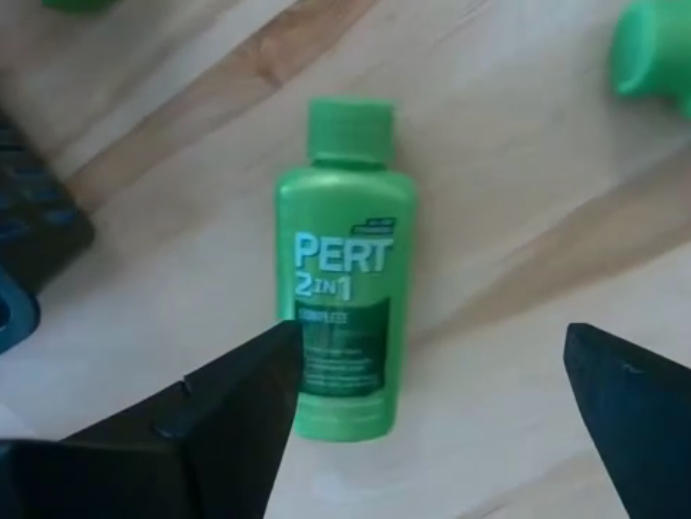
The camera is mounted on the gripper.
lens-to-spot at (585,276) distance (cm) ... 14.6
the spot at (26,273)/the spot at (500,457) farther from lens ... spot at (500,457)
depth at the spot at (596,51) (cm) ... 12.5
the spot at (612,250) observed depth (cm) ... 14.2
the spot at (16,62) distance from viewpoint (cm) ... 14.0
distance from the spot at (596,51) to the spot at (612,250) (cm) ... 6.0
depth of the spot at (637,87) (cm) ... 11.4
